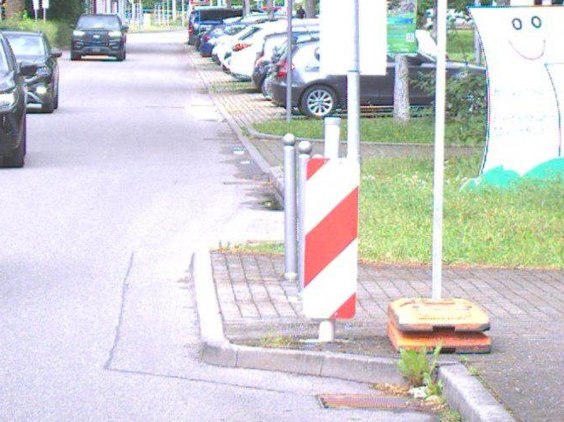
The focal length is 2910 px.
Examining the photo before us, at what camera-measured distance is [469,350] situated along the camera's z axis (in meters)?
13.1

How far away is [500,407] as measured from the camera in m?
11.4

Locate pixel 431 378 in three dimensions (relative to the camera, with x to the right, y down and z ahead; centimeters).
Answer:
(65, 72, 1273)

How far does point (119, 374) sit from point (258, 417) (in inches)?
66.5

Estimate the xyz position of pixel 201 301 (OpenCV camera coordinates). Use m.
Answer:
(-0.48, 0.53, 17.19)

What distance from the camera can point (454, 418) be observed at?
12.1 m

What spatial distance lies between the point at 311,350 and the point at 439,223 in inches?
353

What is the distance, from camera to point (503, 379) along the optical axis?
12343 mm

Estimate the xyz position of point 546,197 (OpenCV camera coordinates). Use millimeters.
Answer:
(2257, -118, 24939)

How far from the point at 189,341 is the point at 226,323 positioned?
90 centimetres

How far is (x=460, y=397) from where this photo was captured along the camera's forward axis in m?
12.4

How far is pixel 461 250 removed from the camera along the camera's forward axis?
2054 centimetres

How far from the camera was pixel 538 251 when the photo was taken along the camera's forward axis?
20.8 metres

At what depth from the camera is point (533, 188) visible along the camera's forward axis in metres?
26.9

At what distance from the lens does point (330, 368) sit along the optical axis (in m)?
13.3
